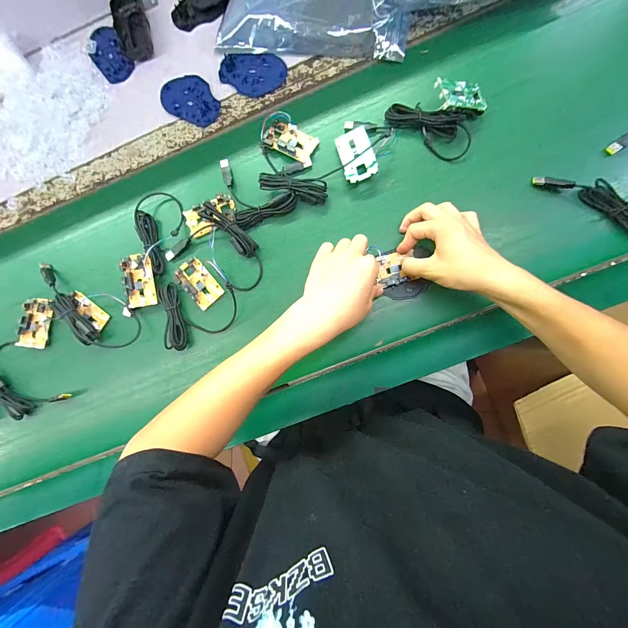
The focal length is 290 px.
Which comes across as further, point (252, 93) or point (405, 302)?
point (252, 93)

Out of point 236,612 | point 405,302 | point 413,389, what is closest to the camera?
point 236,612

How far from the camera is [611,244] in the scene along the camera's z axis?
39.0 centimetres

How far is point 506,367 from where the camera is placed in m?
0.768

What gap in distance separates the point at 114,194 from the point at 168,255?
0.485 ft

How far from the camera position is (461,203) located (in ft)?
1.370

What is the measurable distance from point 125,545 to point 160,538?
0.025 metres

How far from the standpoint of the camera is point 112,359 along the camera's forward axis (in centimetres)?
46.7

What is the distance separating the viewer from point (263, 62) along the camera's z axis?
468 millimetres

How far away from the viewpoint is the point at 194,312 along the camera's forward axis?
444mm

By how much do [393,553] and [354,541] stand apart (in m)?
0.029

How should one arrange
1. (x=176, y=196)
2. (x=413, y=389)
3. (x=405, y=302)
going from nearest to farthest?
(x=405, y=302)
(x=176, y=196)
(x=413, y=389)

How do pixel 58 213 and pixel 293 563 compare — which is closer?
pixel 293 563

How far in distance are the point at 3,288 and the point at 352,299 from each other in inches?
24.65

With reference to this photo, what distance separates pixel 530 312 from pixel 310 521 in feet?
0.971

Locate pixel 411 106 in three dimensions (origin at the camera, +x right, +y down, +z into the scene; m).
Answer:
(0.148, -0.312, 0.436)

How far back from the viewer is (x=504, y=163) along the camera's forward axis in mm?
422

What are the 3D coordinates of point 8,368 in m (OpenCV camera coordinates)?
(-0.504, 0.090, 0.478)

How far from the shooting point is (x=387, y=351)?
41.5 centimetres

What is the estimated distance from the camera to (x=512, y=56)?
1.451 feet

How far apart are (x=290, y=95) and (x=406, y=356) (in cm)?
44.3

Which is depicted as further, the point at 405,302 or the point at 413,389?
the point at 413,389

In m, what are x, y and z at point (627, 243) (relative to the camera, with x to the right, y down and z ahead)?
(0.418, -0.094, 0.386)
